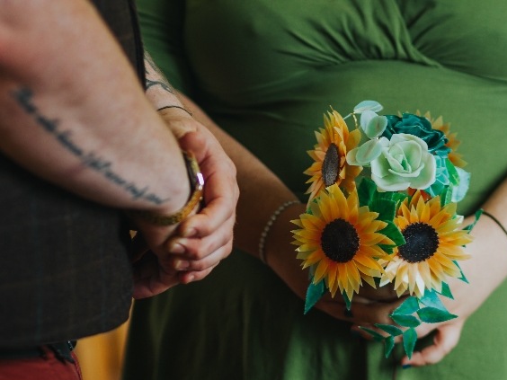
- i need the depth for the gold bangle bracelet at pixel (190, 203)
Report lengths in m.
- roughly 0.785 meters
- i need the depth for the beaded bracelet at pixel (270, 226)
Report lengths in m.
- roughly 0.996 meters
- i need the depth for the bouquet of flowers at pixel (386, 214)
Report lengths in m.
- roughly 0.868 meters
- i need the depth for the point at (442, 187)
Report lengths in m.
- roughly 0.888 meters
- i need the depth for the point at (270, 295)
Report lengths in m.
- roughly 1.036 meters
